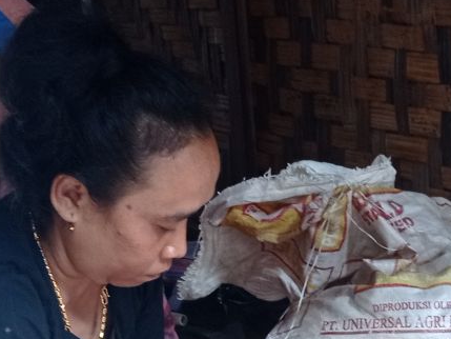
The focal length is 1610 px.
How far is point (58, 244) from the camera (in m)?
1.89
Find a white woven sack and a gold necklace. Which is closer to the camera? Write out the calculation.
White woven sack: at (370, 298), depth: about 259.2 cm
Gold necklace: at (60, 295), depth: about 191.2 cm
Comparison: 191.2 < 259.2
Closer: gold necklace
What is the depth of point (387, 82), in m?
2.92
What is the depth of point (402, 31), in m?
2.85
